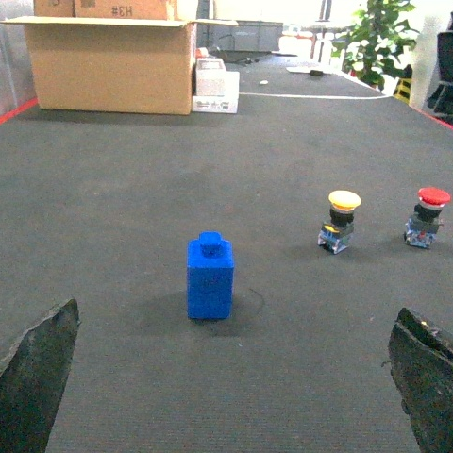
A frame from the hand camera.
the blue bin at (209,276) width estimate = 0.04 m
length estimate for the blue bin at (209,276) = 0.09 m
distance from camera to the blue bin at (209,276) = 0.38 m
